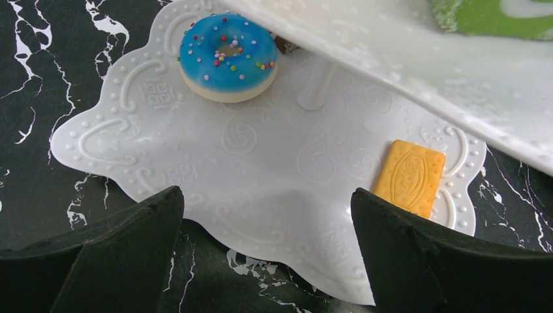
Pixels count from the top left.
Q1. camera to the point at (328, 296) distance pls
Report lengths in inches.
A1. It's roughly 6.5 in from the lens.

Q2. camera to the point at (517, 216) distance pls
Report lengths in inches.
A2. It's roughly 7.8 in from the lens.

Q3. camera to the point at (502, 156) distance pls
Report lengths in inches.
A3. It's roughly 8.5 in from the lens.

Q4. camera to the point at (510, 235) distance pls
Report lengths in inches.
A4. It's roughly 7.6 in from the lens.

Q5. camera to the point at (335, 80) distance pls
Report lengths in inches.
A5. It's roughly 8.7 in from the lens.

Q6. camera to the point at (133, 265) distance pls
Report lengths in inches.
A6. It's roughly 3.8 in from the lens.

